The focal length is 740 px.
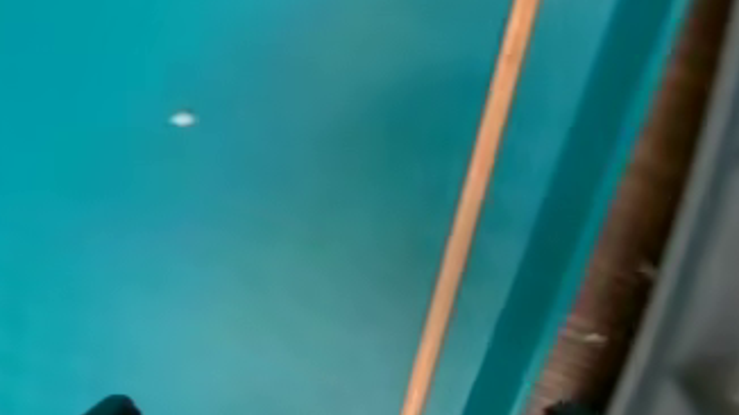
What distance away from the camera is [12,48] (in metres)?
0.224

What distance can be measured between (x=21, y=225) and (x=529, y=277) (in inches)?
6.56

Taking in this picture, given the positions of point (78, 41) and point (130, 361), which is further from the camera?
point (130, 361)

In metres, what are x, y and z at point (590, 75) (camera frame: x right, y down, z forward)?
(0.061, -0.037, 0.204)

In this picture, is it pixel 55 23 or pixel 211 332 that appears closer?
pixel 55 23

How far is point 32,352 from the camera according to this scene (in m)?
0.258

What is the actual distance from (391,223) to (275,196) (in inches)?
1.45

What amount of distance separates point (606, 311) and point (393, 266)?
6.5cm

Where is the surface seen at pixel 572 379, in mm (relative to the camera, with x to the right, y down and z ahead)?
(62, 53, 232)

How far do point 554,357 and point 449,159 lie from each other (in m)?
0.069

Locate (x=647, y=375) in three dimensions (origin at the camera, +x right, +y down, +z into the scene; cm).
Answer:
(6.8, 4.1, 18.5)

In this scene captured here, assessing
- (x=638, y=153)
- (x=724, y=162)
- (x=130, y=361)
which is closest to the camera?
(x=724, y=162)

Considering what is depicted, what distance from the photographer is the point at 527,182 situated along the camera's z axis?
216 mm

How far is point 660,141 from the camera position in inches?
8.08

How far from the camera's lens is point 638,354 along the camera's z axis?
0.190 metres

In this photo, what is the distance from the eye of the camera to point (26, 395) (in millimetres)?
265

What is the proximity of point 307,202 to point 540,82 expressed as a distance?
78 millimetres

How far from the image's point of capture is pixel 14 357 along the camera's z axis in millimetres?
260

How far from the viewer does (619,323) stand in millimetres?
224

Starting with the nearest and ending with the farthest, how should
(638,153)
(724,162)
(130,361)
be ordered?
(724,162), (638,153), (130,361)

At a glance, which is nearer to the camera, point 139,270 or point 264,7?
point 264,7

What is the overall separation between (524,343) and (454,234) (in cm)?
3.8

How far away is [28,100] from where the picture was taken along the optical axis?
0.751 ft
